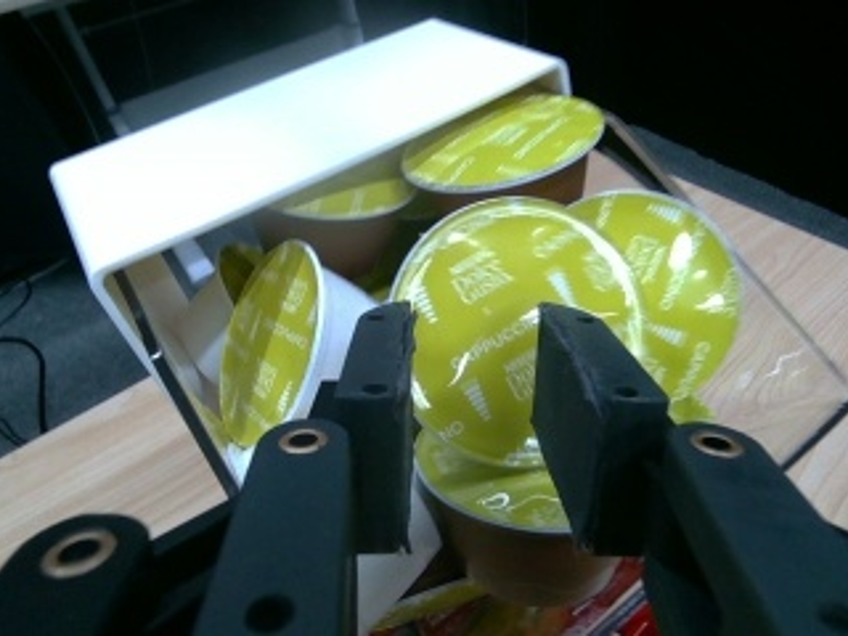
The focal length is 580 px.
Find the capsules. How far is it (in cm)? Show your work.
Location: (653, 266)
Edge pixels: (633, 191), (715, 376)
Span in pixels = √((715 − 633)² + (376 − 191)²) = 202 px
Actual span ≈ 4.6 cm
Distance = focal length × actual span / span in pixels = 580 × 4.6 / 202 = 13.2 cm
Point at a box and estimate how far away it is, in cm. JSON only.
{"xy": [295, 120], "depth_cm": 16.1}
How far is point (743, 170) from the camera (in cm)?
165.5
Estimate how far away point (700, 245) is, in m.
0.130
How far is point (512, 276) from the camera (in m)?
0.101
